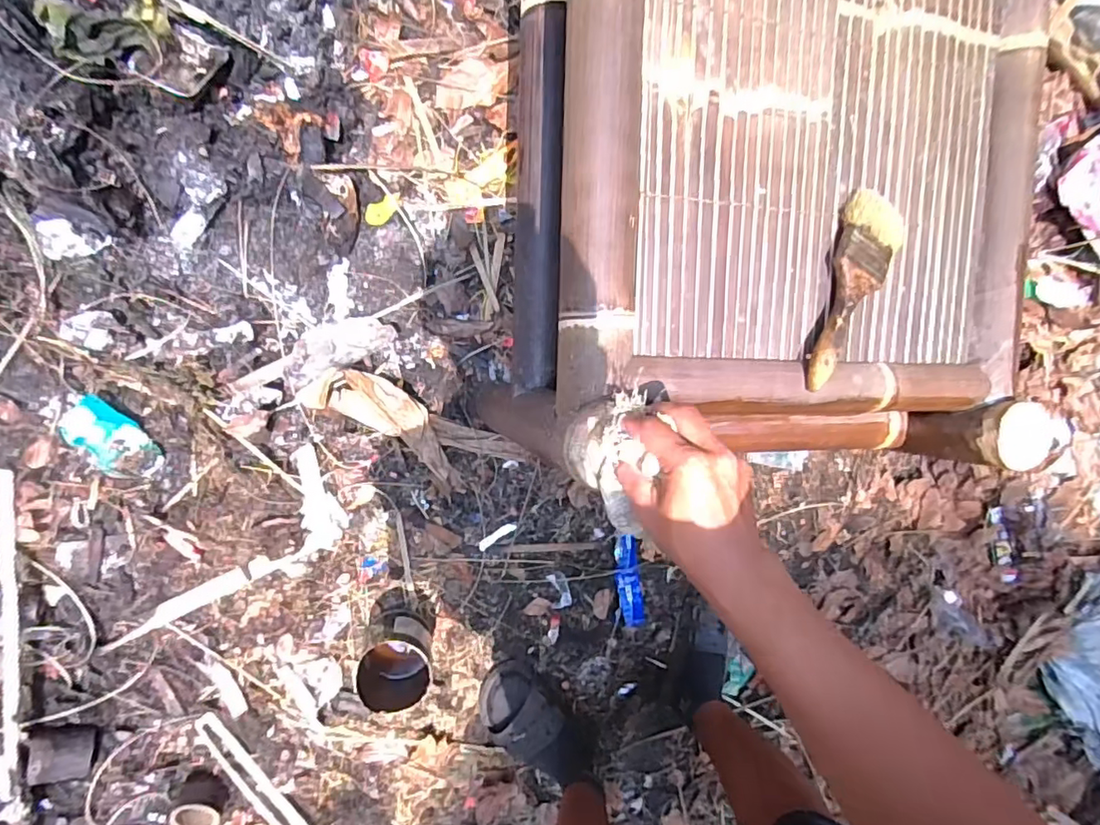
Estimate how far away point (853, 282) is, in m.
0.554
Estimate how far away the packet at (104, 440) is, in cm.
75.3
